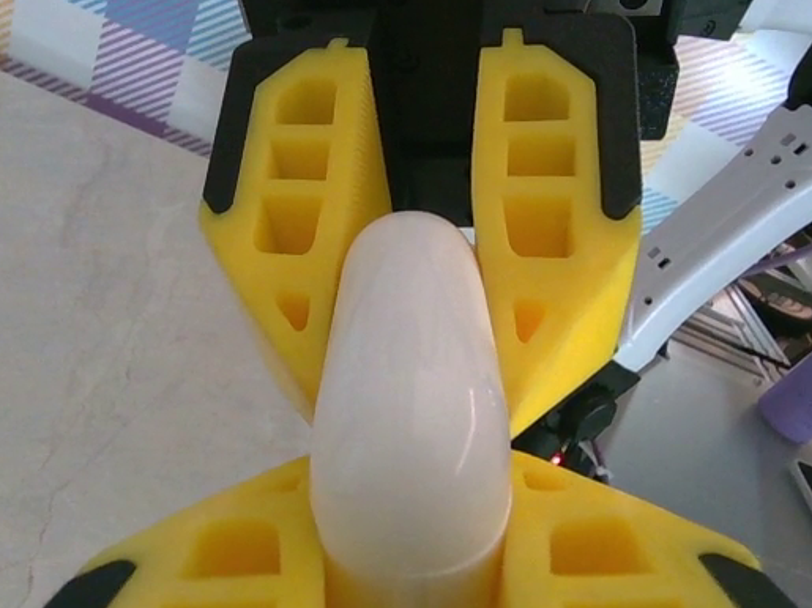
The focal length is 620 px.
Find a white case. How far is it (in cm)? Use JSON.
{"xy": [413, 397], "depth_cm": 6.2}
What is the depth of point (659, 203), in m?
0.748
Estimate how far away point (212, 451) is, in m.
0.399
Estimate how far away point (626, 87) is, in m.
0.099
